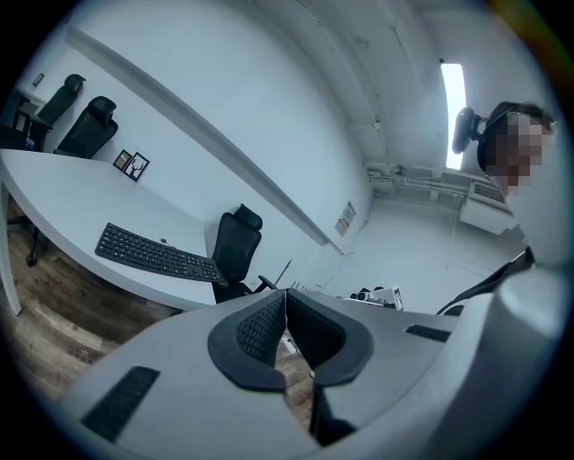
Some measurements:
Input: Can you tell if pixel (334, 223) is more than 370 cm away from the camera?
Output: No
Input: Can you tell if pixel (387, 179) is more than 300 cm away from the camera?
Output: No
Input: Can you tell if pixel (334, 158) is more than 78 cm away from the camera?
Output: Yes
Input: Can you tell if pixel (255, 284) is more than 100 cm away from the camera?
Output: Yes
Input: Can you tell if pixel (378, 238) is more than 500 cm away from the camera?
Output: No
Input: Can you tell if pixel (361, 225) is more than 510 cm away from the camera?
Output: No
